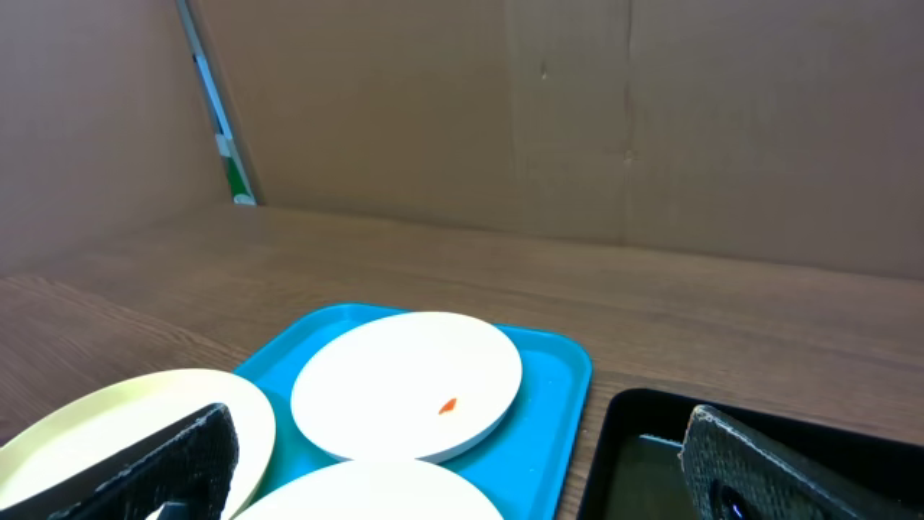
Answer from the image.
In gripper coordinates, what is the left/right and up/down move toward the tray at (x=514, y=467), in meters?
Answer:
Right 0.037 m / down 0.186 m
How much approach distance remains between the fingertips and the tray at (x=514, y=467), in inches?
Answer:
Approximately 6.1 in
